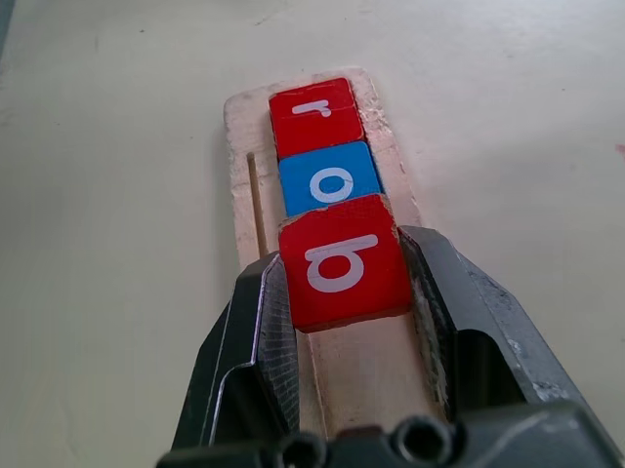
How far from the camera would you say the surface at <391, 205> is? Approximately 12.4 centimetres
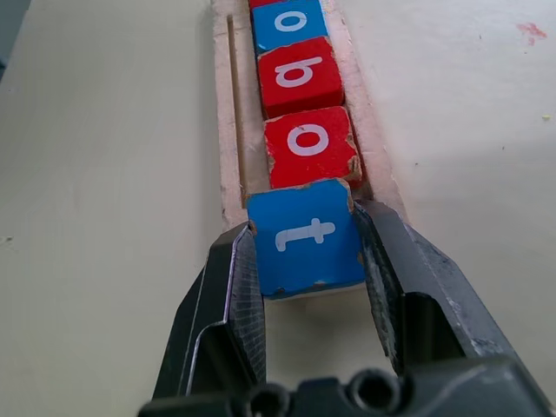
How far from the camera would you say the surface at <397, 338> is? Approximately 6.4 centimetres
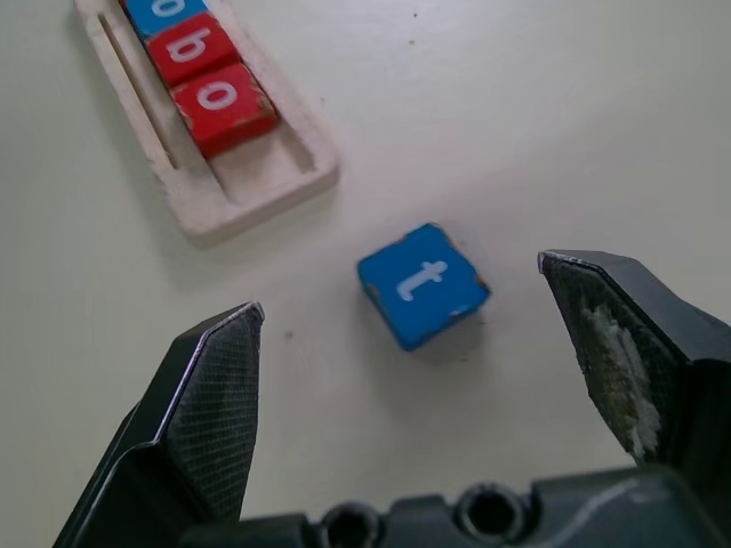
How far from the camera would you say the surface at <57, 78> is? Approximately 17.3 centimetres
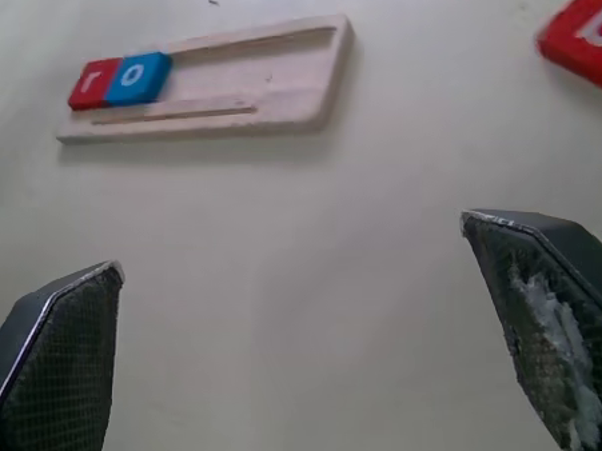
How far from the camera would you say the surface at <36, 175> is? Approximately 27.3 centimetres
